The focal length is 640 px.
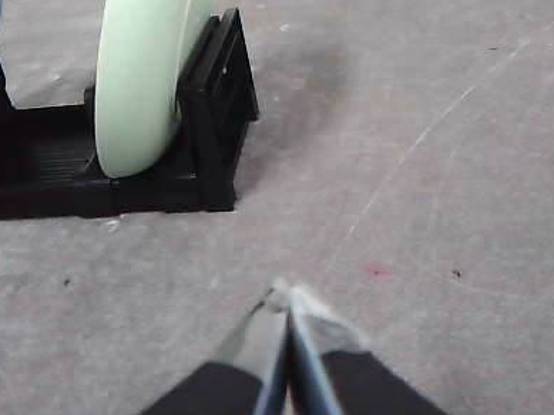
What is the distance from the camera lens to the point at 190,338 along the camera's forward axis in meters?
0.292

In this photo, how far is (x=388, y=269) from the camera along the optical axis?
1.007ft

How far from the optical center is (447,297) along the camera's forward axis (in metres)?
0.286

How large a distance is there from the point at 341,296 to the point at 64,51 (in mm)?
434

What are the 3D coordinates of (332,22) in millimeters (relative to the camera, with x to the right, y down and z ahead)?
(50, -167, 569)

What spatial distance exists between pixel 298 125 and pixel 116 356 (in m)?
0.203

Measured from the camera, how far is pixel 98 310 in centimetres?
31.5

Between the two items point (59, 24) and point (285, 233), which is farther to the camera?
point (59, 24)

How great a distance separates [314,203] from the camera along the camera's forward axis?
0.357 meters

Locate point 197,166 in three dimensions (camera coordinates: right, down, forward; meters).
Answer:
(-0.044, -0.022, 0.354)

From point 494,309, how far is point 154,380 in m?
0.148

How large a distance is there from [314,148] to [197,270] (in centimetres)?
12.2

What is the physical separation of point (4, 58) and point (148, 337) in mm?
430

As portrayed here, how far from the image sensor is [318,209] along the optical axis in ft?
1.159

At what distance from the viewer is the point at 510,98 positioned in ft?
1.360

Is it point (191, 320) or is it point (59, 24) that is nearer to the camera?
point (191, 320)

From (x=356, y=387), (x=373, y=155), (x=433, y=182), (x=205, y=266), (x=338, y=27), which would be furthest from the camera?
(x=338, y=27)

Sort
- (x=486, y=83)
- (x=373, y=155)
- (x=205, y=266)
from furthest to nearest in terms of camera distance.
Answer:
(x=486, y=83) > (x=373, y=155) > (x=205, y=266)

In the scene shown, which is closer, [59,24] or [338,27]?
[338,27]

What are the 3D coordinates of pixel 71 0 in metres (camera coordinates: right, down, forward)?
(-0.238, -0.241, 0.744)

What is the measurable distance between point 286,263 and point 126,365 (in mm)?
89

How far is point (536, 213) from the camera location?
1.051 ft

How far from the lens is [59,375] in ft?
0.938
